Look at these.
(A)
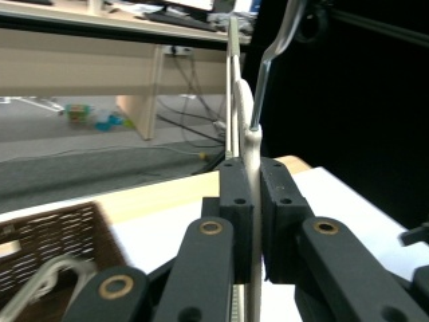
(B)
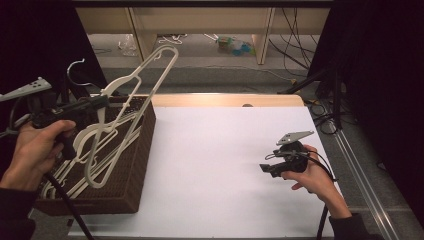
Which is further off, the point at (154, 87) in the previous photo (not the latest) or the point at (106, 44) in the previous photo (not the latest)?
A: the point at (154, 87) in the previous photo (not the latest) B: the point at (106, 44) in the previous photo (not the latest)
A
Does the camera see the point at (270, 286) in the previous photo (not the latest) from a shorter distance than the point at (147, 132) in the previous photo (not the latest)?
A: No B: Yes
B
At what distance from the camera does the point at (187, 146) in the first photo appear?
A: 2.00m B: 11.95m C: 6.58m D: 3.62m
A
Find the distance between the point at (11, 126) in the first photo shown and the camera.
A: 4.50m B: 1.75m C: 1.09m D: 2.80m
B
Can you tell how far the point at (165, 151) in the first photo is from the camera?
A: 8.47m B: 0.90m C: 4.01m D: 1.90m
D
